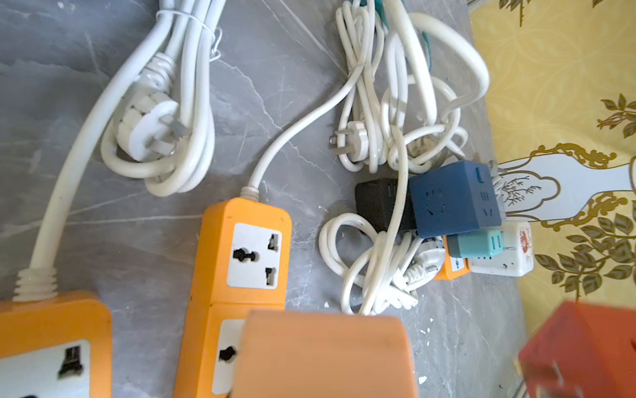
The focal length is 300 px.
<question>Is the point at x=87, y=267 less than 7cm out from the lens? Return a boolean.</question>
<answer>false</answer>
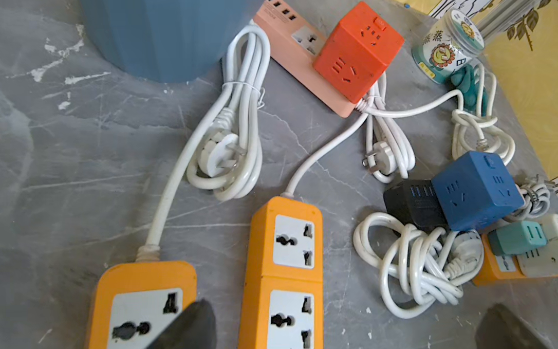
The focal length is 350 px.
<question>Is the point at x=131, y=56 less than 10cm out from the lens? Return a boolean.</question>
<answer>false</answer>
